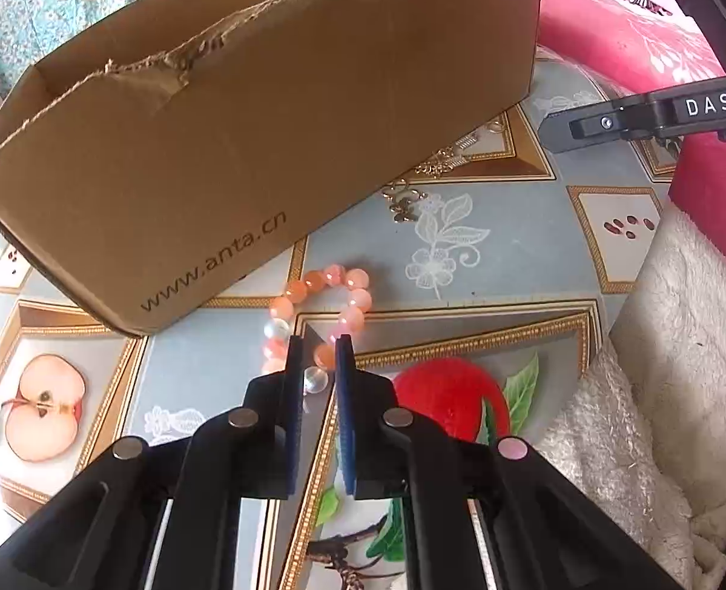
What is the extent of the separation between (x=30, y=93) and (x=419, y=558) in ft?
0.951

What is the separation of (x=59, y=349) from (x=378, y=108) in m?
0.211

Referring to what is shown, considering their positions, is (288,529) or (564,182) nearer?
(288,529)

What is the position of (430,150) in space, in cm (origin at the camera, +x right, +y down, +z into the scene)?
(3.9, -7.8, 19.1)

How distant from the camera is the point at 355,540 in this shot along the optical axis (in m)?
0.110

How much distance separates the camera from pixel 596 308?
143 millimetres

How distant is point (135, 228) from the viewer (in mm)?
113

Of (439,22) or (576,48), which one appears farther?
(576,48)

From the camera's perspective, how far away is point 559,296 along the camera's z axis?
0.148 meters

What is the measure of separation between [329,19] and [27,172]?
111 mm

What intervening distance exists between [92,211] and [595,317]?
200 millimetres

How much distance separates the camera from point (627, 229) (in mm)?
160

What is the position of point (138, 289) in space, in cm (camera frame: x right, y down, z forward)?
(-9.1, 0.0, 13.2)

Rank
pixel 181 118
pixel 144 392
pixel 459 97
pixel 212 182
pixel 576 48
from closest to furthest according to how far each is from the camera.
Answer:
1. pixel 181 118
2. pixel 212 182
3. pixel 144 392
4. pixel 459 97
5. pixel 576 48

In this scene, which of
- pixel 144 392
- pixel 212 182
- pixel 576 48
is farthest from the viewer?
pixel 576 48

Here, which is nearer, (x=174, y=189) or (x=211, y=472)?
(x=211, y=472)

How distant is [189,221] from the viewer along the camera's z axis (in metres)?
0.127

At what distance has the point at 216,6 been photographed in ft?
0.752

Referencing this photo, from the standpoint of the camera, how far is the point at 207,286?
0.157m

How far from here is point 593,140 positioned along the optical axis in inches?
5.64

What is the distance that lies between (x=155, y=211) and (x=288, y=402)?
0.269 feet

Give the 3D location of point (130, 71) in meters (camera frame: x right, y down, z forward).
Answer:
(-0.063, -0.061, 0.074)
